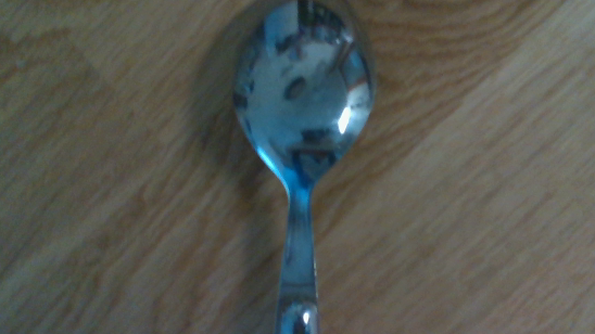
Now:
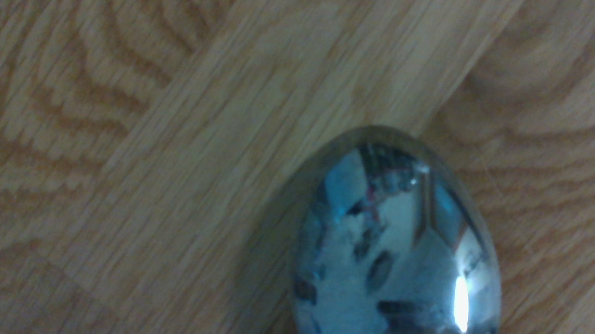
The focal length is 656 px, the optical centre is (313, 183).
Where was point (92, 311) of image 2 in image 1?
[98, 83]
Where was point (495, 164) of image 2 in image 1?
[393, 20]
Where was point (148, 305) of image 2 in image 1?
[135, 85]
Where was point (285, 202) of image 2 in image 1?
[239, 27]
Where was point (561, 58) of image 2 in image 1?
out of view
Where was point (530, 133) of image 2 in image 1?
[422, 1]
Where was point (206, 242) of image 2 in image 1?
[181, 47]
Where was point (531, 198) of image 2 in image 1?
[415, 48]
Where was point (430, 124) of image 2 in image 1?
out of view
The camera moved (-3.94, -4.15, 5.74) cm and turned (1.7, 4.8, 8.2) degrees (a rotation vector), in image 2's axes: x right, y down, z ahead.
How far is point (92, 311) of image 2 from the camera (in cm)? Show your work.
Same point in image 1: (98, 83)
Lens distortion: small
With the camera's turn undone = (98, 83) rotated by (-1.7, -4.8, -8.2) degrees = (25, 136)
Shift in y = 136 - 311 = -175 px
Pixels from centre = 136 - 183 = -47 px
Depth = (focal length * move down - pixels from centre * move ahead) / shift = (656 * (-4.15) - (-47) * 5.74) / (-175) = (-2722.4 - (-269.78)) / (-175) = -2452.62 / (-175) = 14.0 cm
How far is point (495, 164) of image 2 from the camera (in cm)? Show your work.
Same point in image 1: (393, 20)
Lens distortion: small
With the camera's turn undone = (393, 20) rotated by (-1.7, -4.8, -8.2) degrees = (315, 36)
Shift in x = 315 - 495 = -180 px
Pixels from centre = 315 - 313 = 2 px
Depth = (focal length * move right - pixels from centre * move ahead) / shift = (656 * (-3.94) - 2 * 5.74) / (-180) = (-2584.64 - 11.48) / (-180) = -2596.12 / (-180) = 14.4 cm
